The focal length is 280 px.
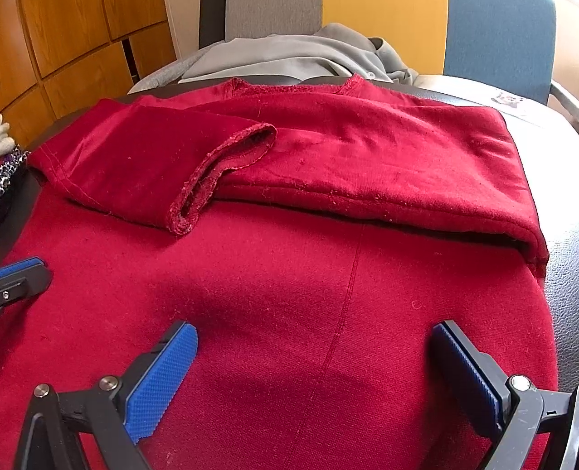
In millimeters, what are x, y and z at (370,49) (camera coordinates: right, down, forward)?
(202, -492, 591)

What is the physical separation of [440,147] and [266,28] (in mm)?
898

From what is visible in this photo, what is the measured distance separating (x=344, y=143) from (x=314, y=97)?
0.055 meters

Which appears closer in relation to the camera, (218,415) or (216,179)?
(218,415)

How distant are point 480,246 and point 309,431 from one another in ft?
0.377

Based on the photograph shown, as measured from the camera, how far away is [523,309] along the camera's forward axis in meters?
0.087

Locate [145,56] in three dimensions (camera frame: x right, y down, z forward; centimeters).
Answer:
(-71.7, -85.9, 100.8)

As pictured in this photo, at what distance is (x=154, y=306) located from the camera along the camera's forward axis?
0.385 feet

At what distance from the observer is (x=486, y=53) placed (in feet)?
1.710

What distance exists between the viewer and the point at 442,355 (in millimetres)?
84

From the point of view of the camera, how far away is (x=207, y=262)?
129 millimetres

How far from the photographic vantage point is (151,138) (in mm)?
189

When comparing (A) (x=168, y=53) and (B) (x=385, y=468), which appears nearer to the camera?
(B) (x=385, y=468)

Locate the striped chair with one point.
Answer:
(387,1)

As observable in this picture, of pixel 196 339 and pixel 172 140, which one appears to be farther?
pixel 172 140

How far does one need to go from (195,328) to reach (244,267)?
3.5 cm

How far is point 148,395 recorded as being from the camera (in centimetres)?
6.6

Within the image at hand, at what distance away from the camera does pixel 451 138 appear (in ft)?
0.565
